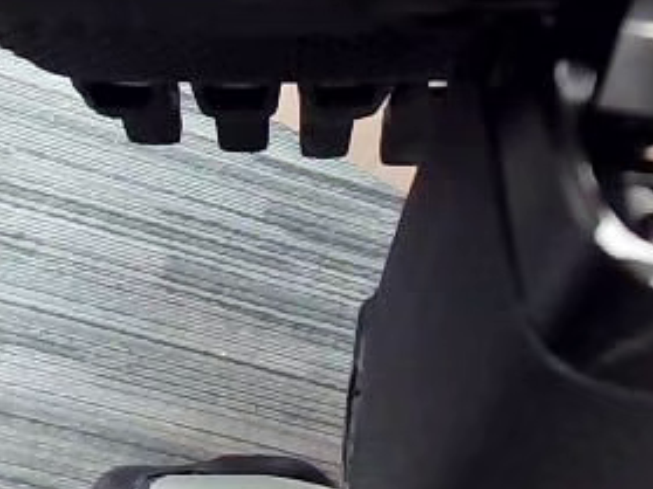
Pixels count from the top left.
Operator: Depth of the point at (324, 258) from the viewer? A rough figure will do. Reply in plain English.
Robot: In camera coordinates, the point at (324, 258) has a depth of 628 mm.
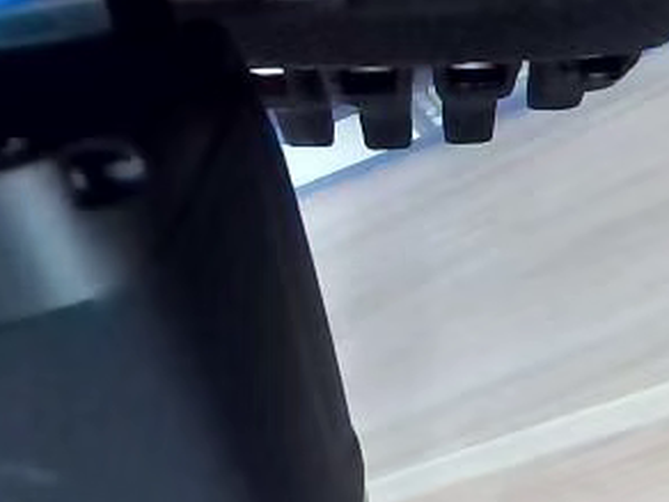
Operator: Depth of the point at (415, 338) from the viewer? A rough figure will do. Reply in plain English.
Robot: In camera coordinates, the point at (415, 338) has a depth of 189 mm.
